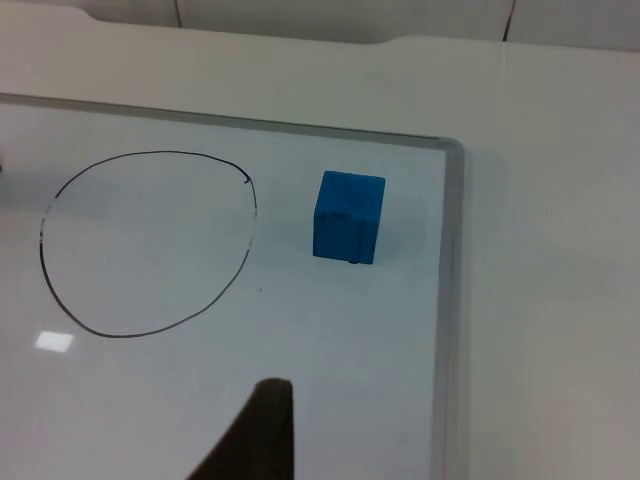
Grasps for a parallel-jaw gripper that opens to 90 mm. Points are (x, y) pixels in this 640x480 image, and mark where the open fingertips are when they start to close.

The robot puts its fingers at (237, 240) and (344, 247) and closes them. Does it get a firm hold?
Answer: No

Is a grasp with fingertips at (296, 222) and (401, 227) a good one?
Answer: Yes

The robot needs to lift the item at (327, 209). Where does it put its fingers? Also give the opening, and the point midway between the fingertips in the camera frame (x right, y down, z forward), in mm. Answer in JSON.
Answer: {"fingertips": [[305, 216], [393, 227]], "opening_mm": 71, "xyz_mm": [24, -28, 491]}

